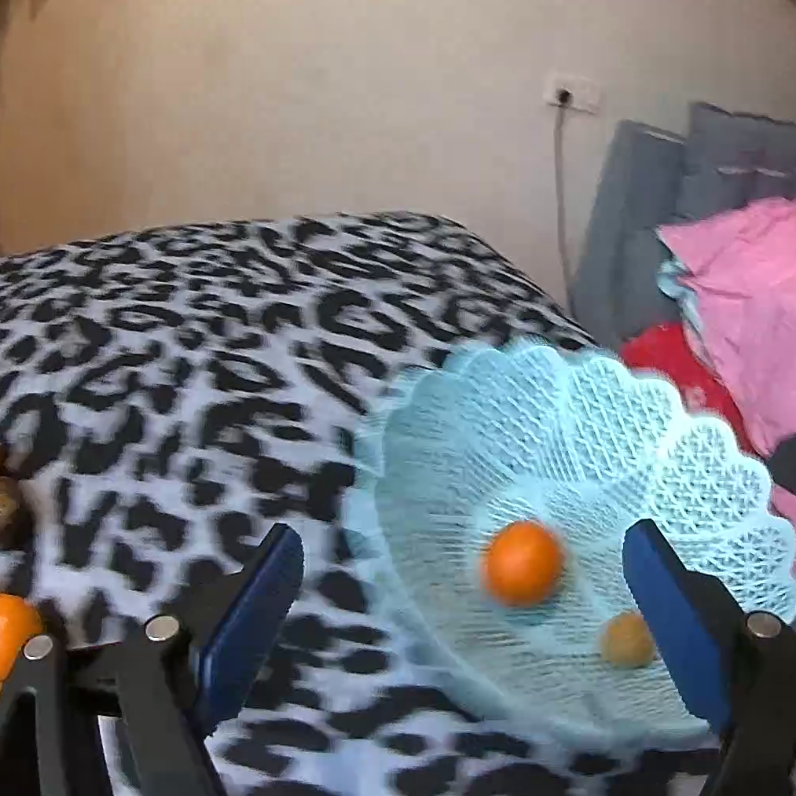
(1) how wide would u say the orange at [522, 565] is
Solution: I'd estimate 1.4 inches.
(2) Estimate depth: the orange at [522, 565].
Solution: The depth is 7.7 inches.
(3) depth from camera for the black-and-white leopard-print cloth at [177, 387]
Solution: Looks like 10.4 inches.
(4) Please estimate how far the black-and-white leopard-print cloth at [177, 387] lies from the orange at [522, 565].
Solution: About 8.9 inches, straight-line.
